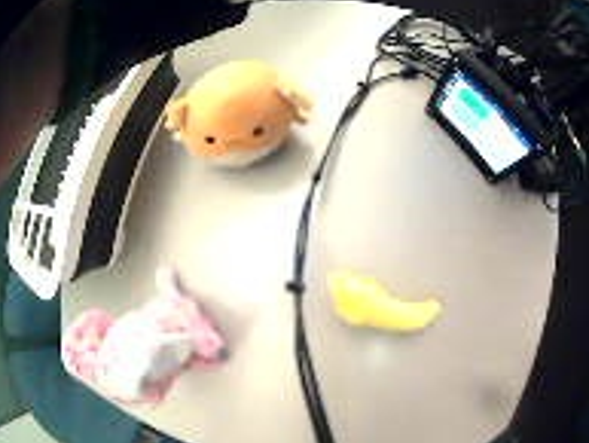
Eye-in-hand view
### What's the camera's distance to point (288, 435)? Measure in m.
0.198 meters

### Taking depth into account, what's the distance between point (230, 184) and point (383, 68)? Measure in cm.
27.0 centimeters

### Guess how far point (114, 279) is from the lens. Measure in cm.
27.4 centimeters

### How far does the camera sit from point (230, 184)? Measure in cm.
29.1 centimeters

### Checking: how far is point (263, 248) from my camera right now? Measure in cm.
26.3 centimeters

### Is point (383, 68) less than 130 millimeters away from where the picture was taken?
no

